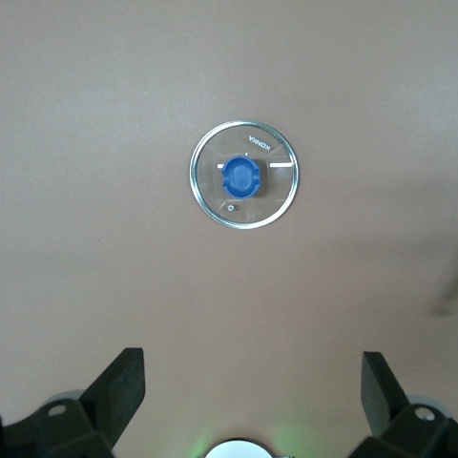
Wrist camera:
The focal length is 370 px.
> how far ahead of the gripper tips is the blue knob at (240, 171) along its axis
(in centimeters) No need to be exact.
39 cm.
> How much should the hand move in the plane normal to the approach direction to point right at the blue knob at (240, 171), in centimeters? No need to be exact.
Left 4 cm, up 12 cm.
